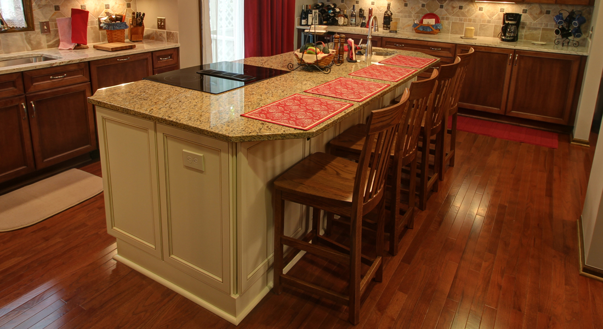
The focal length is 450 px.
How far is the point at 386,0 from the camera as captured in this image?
6.03 m

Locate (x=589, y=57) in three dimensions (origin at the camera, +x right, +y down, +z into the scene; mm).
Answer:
(2786, -1033, 4320)

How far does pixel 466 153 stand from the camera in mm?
4207

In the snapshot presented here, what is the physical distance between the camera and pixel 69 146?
355 cm

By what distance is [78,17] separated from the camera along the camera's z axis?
12.4 feet

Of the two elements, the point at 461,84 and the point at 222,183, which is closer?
the point at 222,183

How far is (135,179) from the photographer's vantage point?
2.21 meters

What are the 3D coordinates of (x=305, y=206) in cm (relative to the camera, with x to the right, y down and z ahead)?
(2, 24, 254)

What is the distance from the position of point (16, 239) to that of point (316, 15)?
103 inches

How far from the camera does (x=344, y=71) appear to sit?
301cm

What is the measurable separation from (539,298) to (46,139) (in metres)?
3.44

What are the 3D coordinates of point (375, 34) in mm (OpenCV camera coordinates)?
(946, -1657, 5676)

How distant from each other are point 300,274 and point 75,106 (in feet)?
7.74

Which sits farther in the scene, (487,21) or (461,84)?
(487,21)

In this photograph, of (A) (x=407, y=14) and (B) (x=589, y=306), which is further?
(A) (x=407, y=14)

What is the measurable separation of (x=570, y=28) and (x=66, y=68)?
5.11 meters

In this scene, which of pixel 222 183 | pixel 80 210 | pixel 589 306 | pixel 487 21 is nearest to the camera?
pixel 222 183

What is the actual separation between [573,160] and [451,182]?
1.41 meters

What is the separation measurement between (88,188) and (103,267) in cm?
105

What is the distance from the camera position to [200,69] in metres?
2.89

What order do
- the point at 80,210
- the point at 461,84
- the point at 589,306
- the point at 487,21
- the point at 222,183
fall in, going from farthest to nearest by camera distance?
the point at 487,21, the point at 461,84, the point at 80,210, the point at 589,306, the point at 222,183

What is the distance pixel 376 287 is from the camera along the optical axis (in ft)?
7.63

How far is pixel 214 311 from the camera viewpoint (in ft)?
6.94
